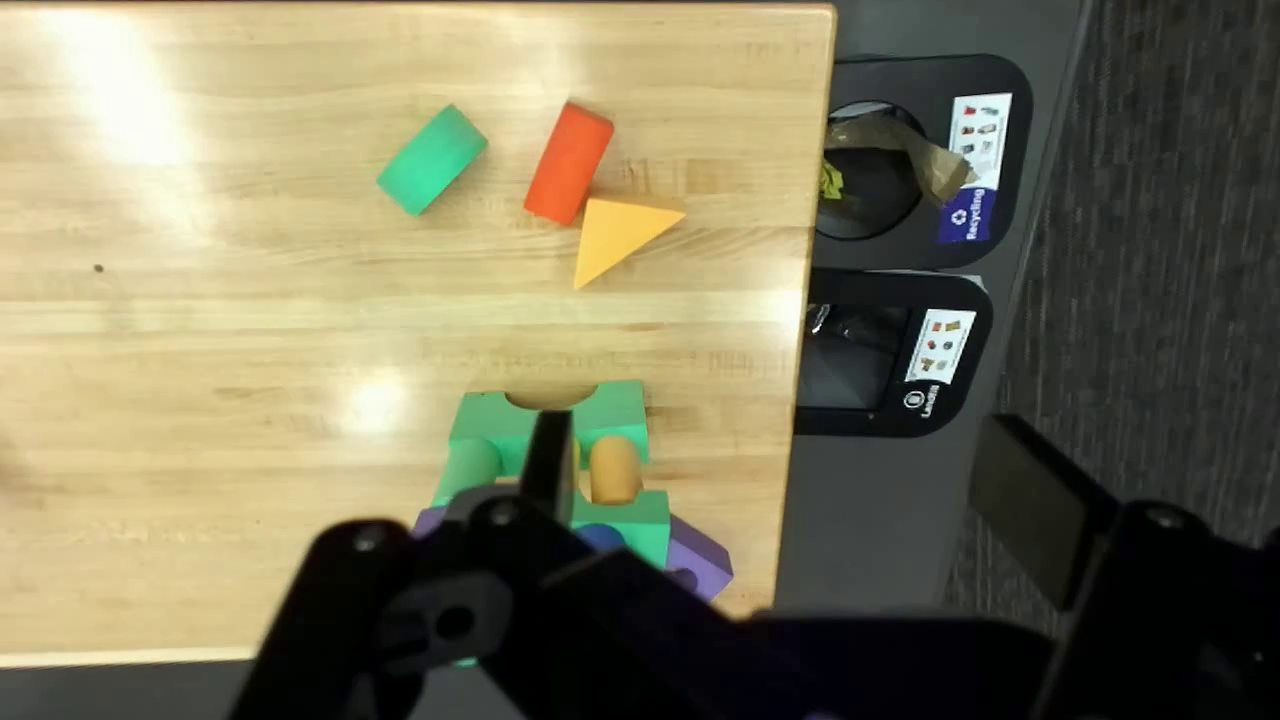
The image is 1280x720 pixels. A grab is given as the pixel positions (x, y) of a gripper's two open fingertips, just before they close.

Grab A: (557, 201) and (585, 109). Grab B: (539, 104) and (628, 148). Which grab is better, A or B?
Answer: B

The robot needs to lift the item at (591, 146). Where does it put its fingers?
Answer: [[524, 140], [615, 171]]

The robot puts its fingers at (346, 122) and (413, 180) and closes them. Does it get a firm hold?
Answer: No

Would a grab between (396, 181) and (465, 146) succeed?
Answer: No

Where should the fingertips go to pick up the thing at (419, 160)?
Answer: [[398, 133], [461, 193]]

